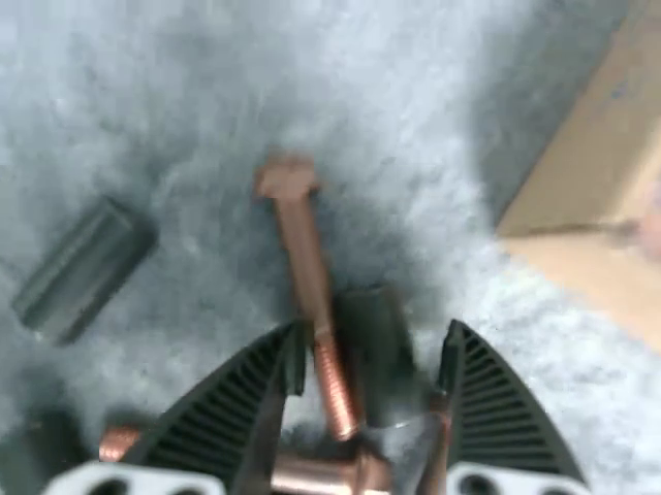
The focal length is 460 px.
measured depth of the spot at pixel <362, 20>: 5.5 inches
farther of the bolt at <305, 259> and the spot at pixel <625, 211>: the bolt at <305, 259>
range to the sleeve at <381, 328>: 4.8 inches
the spot at pixel <493, 119> distance from lens: 5.7 inches
the spot at pixel <162, 80> depth from viewpoint: 5.2 inches
